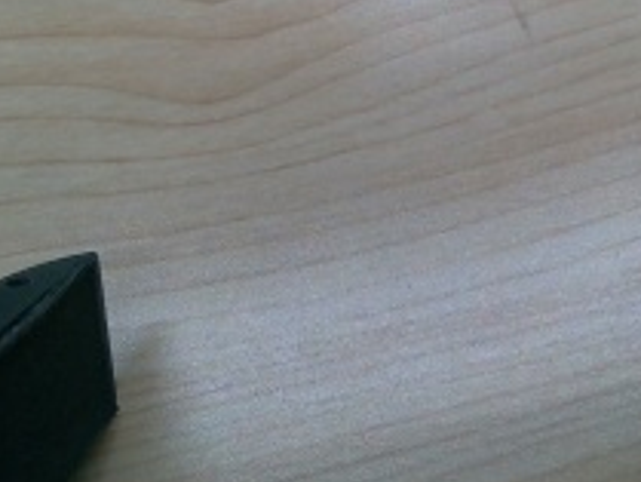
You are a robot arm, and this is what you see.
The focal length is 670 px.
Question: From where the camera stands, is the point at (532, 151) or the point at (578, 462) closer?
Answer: Looking at the point at (532, 151) and the point at (578, 462), the camera sits closer to the point at (578, 462).

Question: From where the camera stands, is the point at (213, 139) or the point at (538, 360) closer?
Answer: Looking at the point at (213, 139) and the point at (538, 360), the camera sits closer to the point at (538, 360).

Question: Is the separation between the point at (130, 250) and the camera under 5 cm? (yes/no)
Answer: No

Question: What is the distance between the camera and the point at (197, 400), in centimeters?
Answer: The point at (197, 400) is at a depth of 10.1 cm.

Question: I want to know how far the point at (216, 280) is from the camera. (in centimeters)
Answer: Measured from the camera, the point at (216, 280) is 10.9 cm away.

